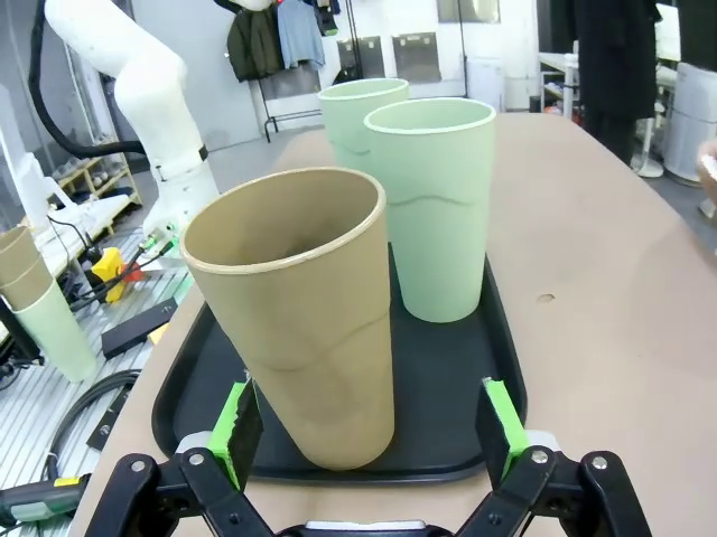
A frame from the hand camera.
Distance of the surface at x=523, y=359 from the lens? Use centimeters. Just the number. 27.8
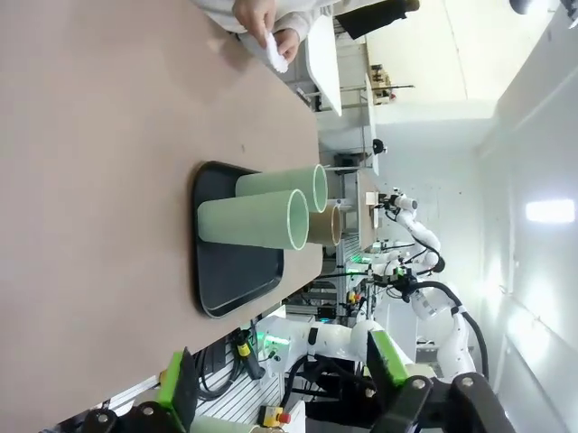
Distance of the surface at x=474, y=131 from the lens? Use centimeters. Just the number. 320.7
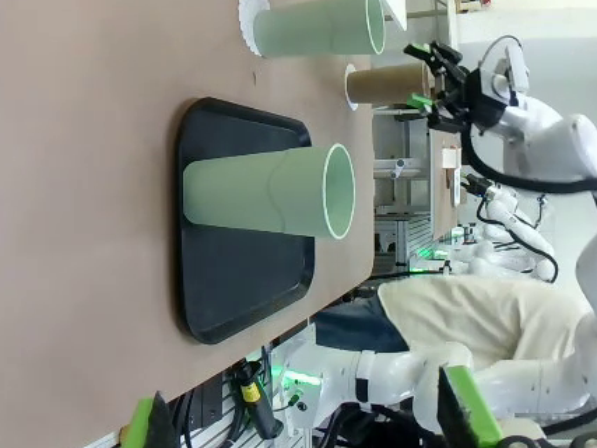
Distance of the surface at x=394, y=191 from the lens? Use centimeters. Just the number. 294.8
